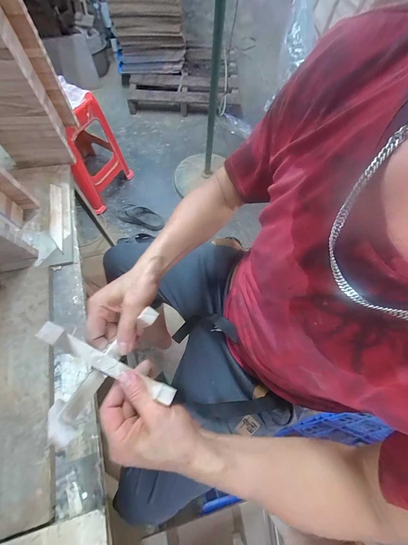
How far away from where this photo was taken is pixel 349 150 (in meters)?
0.178

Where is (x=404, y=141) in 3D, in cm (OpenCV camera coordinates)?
(12.6, -8.2, 14.5)

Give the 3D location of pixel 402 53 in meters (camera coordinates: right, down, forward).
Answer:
(0.147, -0.162, 0.170)

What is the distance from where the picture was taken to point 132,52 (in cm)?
136.4

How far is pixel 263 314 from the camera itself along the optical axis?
31.9 centimetres

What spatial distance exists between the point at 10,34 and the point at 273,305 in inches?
28.56

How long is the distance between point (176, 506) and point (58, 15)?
2.242 metres

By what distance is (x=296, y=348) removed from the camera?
10.15 inches

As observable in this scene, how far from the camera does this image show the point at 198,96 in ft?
4.854

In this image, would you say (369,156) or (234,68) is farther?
(234,68)

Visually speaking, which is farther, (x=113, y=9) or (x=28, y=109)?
(x=113, y=9)

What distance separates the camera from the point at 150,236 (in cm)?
124.7

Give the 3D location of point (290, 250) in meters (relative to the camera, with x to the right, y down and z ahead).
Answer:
(0.087, -0.022, 0.233)

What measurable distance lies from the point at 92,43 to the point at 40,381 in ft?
6.018

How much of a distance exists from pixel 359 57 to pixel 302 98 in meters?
0.048

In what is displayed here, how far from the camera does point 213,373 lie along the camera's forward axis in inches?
19.36

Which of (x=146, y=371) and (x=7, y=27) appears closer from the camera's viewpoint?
(x=146, y=371)

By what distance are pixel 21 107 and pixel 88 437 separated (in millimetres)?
676

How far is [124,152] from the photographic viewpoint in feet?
4.685

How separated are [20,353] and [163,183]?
117.6 centimetres

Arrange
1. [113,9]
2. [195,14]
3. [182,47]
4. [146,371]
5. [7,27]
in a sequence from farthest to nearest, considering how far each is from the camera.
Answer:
[195,14] > [182,47] > [113,9] > [7,27] > [146,371]

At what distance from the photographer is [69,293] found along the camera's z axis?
1.708 feet

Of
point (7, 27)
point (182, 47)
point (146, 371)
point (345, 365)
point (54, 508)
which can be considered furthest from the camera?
point (182, 47)
